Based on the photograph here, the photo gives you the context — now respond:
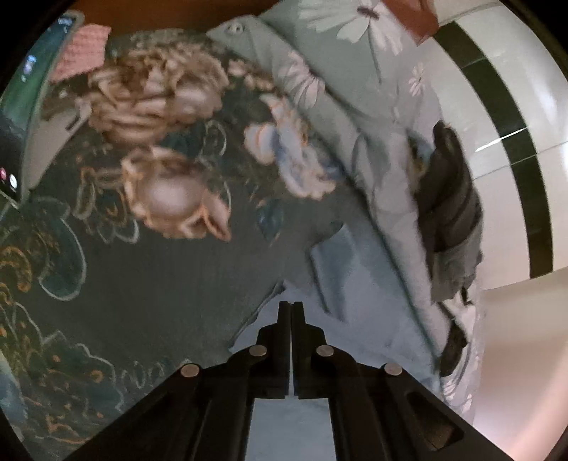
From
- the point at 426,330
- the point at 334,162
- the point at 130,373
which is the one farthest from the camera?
the point at 426,330

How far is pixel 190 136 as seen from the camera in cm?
20.8

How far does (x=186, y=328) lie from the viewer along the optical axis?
0.167 metres

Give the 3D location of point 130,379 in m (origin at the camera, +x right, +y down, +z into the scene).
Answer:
(-0.127, 0.106, 0.123)

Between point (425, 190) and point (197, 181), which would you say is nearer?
point (197, 181)

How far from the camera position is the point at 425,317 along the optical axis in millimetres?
388

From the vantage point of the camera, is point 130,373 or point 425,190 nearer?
point 130,373

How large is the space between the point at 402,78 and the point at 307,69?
10.41 inches

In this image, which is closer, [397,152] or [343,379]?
[343,379]

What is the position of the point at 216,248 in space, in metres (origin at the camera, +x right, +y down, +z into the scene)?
(-0.066, -0.001, 0.202)

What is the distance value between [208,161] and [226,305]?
15.3 cm

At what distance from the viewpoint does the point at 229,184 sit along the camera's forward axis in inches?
8.95

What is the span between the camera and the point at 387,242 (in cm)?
36.5

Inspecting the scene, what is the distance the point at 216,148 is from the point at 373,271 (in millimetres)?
292

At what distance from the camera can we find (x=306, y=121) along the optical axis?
0.334 meters

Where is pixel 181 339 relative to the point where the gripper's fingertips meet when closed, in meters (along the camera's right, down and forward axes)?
(-0.089, 0.042, 0.031)

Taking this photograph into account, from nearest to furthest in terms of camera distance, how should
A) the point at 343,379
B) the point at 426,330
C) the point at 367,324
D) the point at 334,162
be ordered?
the point at 343,379 < the point at 367,324 < the point at 334,162 < the point at 426,330

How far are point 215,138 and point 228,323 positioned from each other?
20.6cm

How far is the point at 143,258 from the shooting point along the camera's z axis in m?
0.159

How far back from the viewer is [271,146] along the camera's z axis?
0.277m

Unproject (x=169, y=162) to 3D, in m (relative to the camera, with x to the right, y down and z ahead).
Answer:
(-0.119, -0.089, 0.190)

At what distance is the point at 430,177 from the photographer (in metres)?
0.314

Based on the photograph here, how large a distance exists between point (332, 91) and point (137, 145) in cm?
30.9

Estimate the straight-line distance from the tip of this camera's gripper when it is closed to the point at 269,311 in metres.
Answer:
0.094

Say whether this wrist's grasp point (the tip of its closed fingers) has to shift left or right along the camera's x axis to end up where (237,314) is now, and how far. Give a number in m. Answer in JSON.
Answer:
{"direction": "left", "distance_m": 0.046}

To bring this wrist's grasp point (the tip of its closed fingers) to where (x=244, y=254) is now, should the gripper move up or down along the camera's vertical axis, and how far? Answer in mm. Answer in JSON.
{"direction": "up", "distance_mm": 30}

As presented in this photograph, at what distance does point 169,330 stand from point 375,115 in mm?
401
